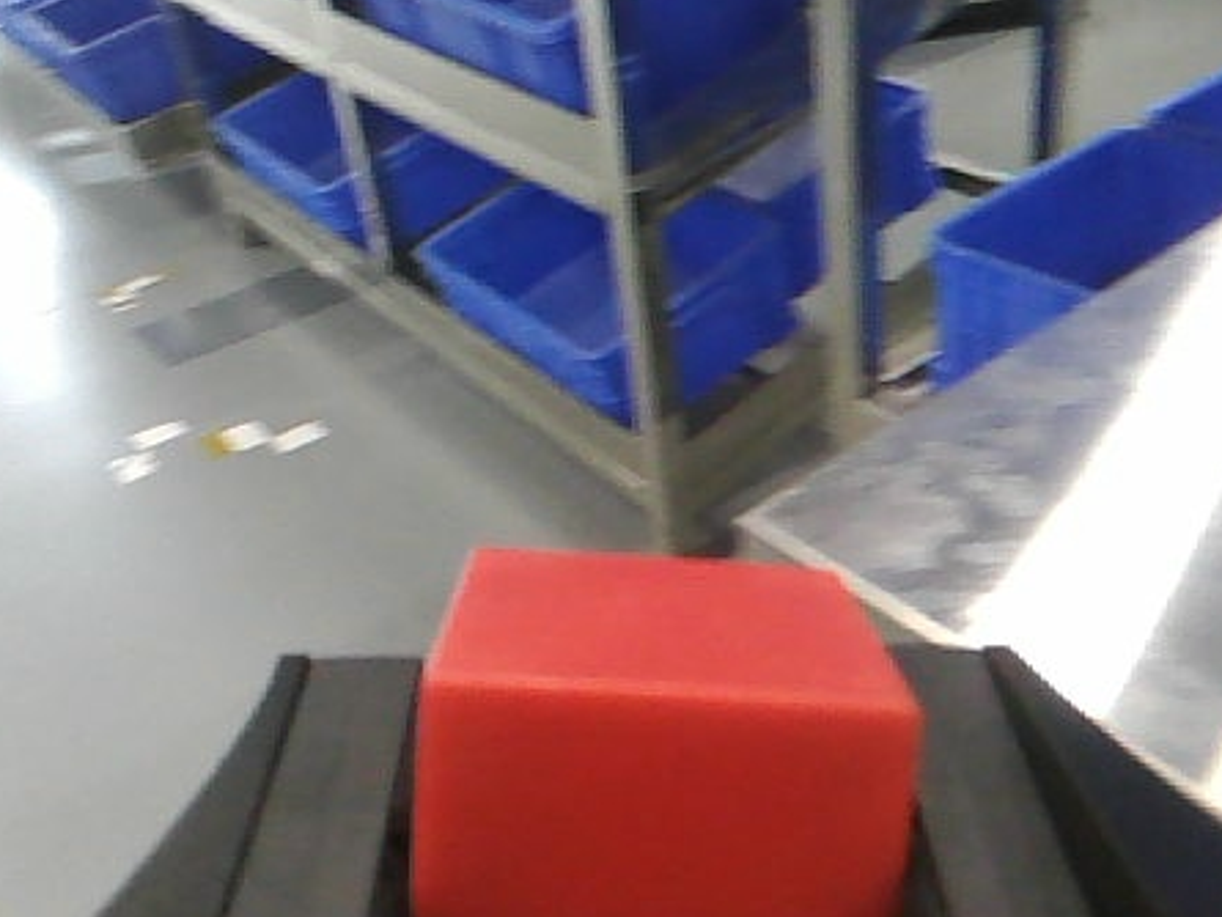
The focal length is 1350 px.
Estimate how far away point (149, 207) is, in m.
2.716
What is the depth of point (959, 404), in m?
0.580
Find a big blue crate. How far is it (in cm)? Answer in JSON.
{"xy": [520, 267], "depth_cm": 191.0}
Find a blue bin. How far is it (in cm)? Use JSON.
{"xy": [284, 135], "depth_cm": 230.9}
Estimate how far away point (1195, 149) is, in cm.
131.4
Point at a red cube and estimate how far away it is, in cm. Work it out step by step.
Pixel: (668, 761)
Edges: (416, 814), (910, 814)
Size in pixels = 910 - 416 = 494 px
Actual size: about 3.3 cm
Depth = focal length * actual size / size in pixels = 1350 * 3.3 / 494 = 9.0 cm
